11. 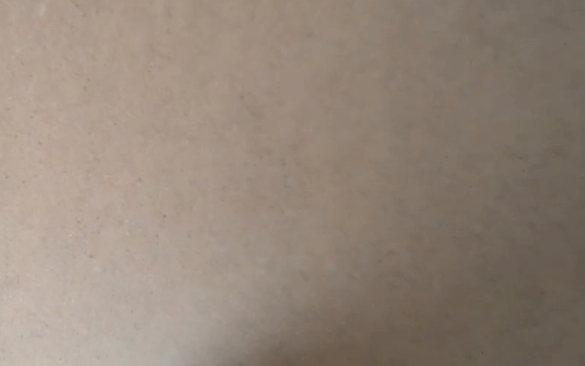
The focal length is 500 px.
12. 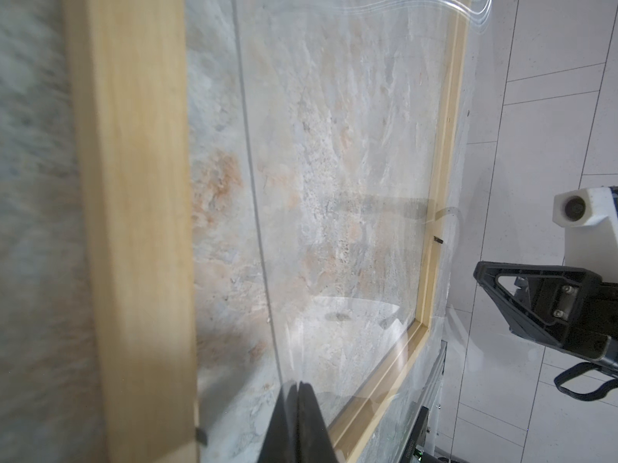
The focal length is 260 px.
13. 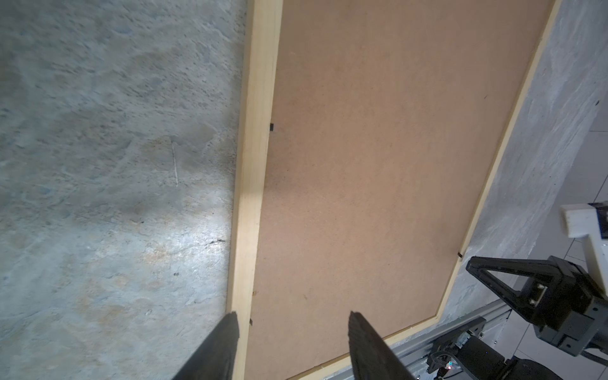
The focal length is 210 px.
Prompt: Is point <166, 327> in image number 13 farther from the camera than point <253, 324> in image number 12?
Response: yep

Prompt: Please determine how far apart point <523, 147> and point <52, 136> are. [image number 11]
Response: 4 in

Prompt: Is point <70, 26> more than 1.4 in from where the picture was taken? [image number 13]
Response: yep

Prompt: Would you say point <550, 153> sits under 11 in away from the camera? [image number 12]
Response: nope

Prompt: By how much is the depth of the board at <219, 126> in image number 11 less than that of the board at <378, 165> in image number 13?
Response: 3 in

